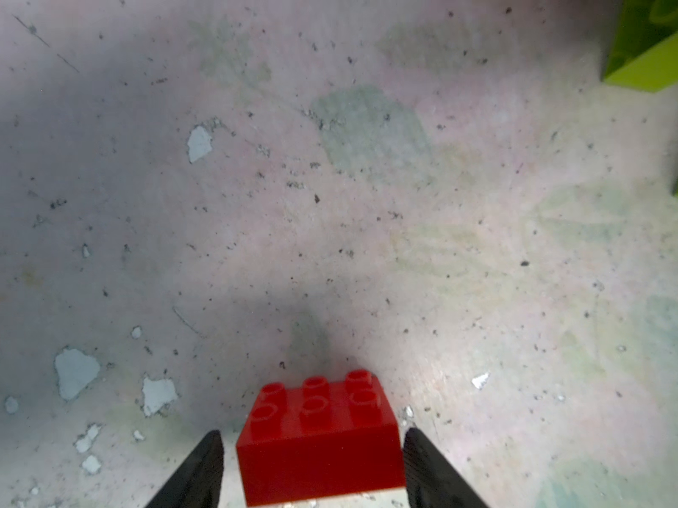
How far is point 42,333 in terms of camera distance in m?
0.099

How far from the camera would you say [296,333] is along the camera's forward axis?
0.104 m

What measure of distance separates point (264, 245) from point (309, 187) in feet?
0.083

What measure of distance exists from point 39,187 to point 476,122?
0.524 ft

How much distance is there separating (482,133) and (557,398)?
0.095 meters

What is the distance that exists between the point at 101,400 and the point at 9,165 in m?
0.090

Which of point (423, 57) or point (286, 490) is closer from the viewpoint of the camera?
point (286, 490)

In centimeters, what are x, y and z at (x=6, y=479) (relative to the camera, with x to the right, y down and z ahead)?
(-13.7, 8.7, 10.0)

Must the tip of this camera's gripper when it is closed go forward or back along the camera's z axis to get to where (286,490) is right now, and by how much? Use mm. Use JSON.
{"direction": "back", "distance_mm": 19}

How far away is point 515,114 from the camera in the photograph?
10.7 centimetres

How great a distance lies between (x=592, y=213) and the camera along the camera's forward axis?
0.358 ft

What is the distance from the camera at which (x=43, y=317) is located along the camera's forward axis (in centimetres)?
9.9

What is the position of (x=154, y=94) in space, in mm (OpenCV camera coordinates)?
(-66, -53, 99)

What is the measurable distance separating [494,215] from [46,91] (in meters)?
0.166

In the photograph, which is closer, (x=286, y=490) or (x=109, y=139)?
(x=286, y=490)

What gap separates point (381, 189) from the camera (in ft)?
0.343

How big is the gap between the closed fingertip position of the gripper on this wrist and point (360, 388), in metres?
0.021

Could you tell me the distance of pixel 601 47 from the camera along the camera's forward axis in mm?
108

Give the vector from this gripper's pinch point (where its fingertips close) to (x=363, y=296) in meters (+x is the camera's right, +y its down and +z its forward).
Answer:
(0.017, -0.041, 0.014)

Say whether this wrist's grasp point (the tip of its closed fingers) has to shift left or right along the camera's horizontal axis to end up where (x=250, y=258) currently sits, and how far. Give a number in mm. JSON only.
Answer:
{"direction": "left", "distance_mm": 24}

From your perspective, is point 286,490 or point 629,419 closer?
point 286,490

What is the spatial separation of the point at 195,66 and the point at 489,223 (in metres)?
0.116

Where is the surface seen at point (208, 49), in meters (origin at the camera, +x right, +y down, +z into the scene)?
(-0.046, -0.067, 0.100)

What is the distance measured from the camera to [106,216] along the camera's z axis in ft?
0.327

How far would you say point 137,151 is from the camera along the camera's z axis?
0.100m
